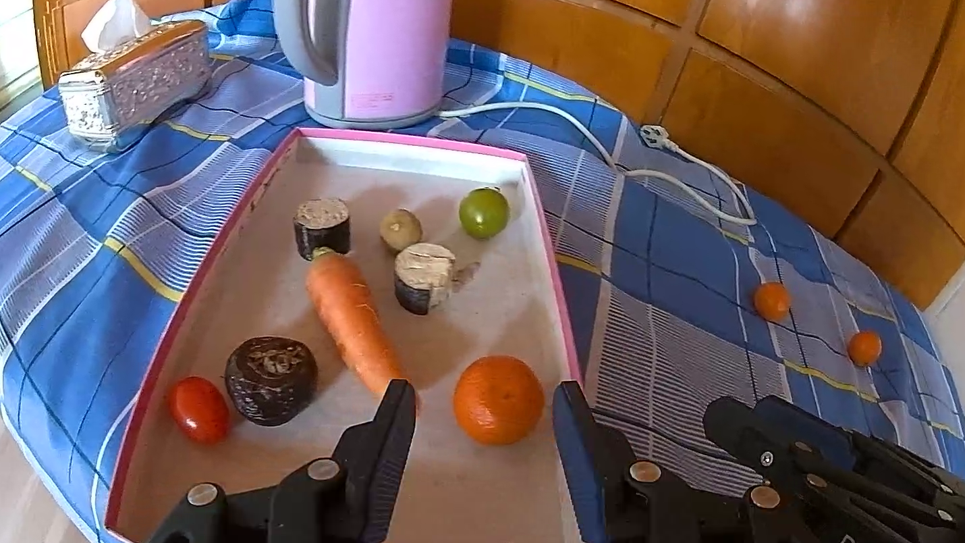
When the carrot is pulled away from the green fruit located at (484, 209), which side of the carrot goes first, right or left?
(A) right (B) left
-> (B)
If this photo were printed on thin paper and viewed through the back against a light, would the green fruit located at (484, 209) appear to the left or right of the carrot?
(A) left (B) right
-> (A)
